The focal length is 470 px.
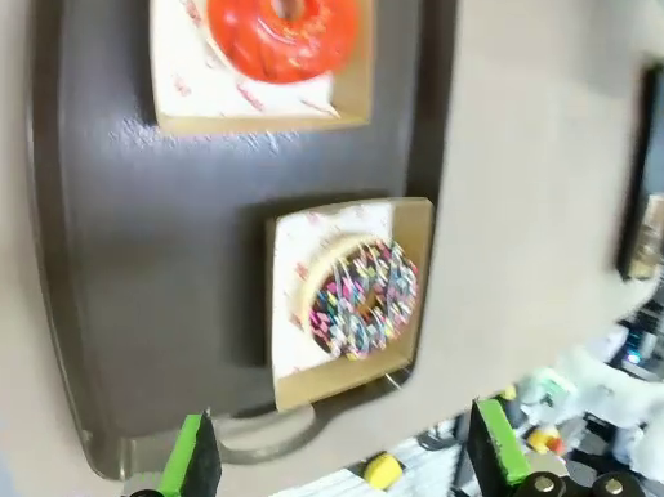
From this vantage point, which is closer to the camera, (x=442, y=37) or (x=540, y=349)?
(x=442, y=37)

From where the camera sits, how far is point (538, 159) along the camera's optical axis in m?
0.466

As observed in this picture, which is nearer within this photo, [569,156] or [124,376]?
[124,376]

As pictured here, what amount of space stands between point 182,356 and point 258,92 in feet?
0.597

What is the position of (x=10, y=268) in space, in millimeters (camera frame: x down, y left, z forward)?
(9, 187, 227)

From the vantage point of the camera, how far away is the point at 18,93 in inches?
8.05

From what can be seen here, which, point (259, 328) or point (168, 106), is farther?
point (259, 328)

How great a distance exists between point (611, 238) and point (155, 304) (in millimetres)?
656

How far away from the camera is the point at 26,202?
22.3cm

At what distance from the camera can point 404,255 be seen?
1.131 ft

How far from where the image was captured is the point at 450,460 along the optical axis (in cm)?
84.1

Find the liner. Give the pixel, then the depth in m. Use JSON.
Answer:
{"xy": [292, 246], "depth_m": 0.312}

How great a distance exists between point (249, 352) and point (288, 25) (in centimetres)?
22.5

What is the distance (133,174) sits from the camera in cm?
25.4

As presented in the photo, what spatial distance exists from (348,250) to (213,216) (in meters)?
0.094

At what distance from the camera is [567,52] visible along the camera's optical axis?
17.53 inches

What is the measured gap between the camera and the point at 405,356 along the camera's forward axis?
1.269 ft

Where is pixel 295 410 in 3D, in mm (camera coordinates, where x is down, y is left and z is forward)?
(135, 31, 374)
